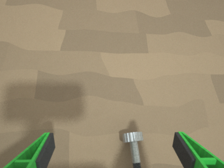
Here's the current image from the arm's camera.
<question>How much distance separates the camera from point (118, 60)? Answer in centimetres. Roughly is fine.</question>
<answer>20 cm.</answer>
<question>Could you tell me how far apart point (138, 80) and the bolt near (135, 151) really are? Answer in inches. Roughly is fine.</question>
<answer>3 in.</answer>
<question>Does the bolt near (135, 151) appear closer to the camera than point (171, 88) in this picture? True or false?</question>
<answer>True.</answer>
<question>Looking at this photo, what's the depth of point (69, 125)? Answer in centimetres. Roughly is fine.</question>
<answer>16 cm.</answer>
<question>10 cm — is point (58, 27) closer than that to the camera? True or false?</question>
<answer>False.</answer>
